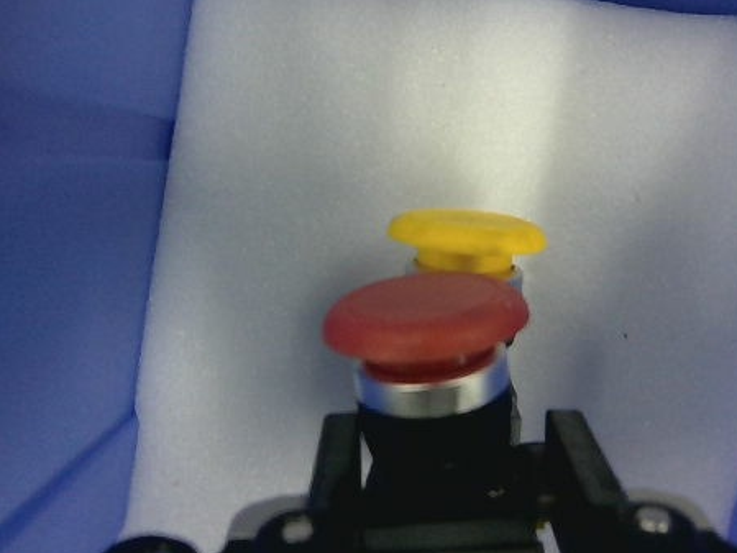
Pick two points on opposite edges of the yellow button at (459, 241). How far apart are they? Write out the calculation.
Actual size ~ 3.6 cm
Edges: (387, 232), (538, 252)
Size in the image = sqrt((538 - 387)**2 + (252 - 232)**2) = 152 px
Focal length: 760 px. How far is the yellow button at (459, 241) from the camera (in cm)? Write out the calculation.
Distance from the camera = focal length * actual size / size in the image = 760 * 3.6 / 152 = 18.0 cm
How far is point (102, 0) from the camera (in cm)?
15.8
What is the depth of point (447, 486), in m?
0.142
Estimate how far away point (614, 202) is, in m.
0.212
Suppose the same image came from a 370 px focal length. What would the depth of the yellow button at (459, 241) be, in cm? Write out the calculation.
Distance from the camera = focal length * actual size / size in the image = 370 * 3.6 / 152 = 8.8 cm
